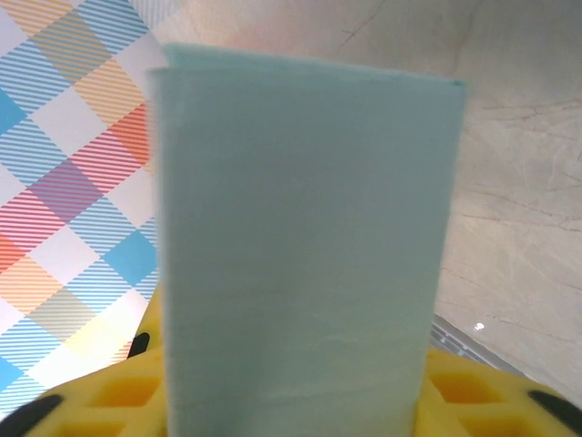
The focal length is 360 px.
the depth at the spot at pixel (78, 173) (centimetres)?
64.3 cm
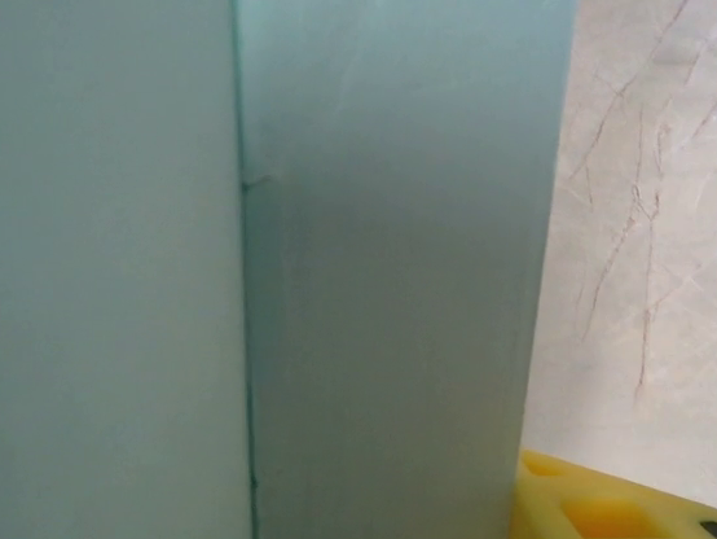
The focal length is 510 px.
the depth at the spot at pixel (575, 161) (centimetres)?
15.9 cm
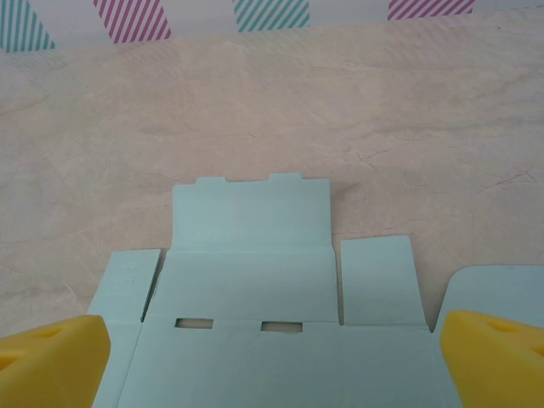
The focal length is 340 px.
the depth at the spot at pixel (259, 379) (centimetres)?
15.1 cm
